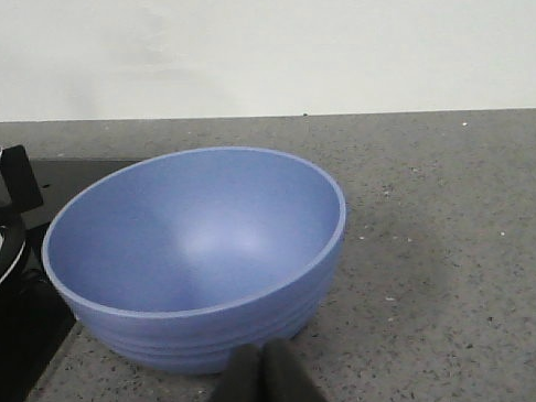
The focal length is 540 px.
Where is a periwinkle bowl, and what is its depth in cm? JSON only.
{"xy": [195, 252], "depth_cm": 32.8}
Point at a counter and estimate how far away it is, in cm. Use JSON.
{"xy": [524, 269], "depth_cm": 31.8}
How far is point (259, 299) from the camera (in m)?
0.210
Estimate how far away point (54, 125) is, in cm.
57.4
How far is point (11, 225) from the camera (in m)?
0.385
